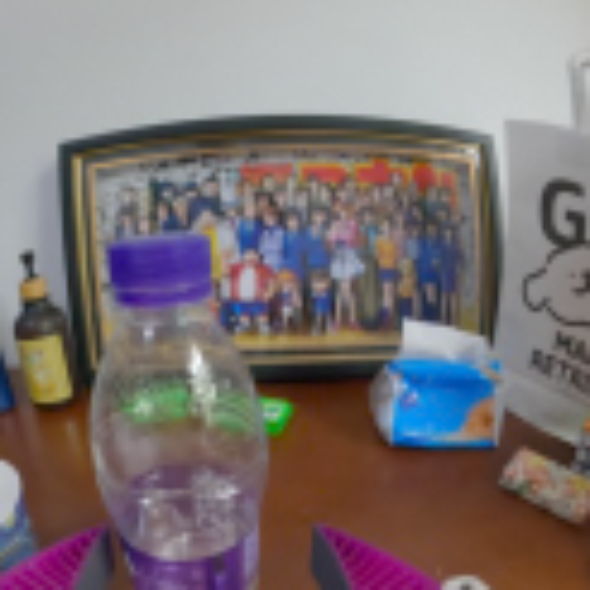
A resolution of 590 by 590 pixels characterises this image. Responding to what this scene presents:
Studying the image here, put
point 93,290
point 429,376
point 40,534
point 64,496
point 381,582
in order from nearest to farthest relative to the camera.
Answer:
1. point 381,582
2. point 40,534
3. point 64,496
4. point 429,376
5. point 93,290

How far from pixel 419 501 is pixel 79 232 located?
0.50 meters

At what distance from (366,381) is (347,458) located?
0.18 m

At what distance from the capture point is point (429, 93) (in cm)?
57.4

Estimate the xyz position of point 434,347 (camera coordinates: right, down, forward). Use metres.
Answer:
(0.141, 0.047, 0.404)

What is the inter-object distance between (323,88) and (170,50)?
0.743 feet

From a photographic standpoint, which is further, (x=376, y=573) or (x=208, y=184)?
(x=208, y=184)

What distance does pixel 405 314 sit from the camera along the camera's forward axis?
0.56 metres

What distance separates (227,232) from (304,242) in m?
0.10

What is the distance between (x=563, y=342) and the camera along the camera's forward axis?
399 mm

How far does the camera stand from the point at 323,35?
539 mm

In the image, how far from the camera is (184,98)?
542 mm

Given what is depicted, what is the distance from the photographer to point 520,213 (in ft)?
1.42

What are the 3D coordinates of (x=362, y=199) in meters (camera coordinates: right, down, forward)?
(0.092, -0.129, 0.547)

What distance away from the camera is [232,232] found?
53.2 centimetres

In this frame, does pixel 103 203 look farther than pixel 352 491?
Yes

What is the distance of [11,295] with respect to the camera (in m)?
0.57

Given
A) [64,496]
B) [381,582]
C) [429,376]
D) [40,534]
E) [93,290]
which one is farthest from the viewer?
[93,290]

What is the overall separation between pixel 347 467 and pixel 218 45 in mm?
573

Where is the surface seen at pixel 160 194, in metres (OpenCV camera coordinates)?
(-0.169, -0.137, 0.521)

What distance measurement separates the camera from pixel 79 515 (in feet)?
0.93

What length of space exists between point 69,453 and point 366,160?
20.23 inches

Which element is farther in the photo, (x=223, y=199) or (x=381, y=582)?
(x=223, y=199)
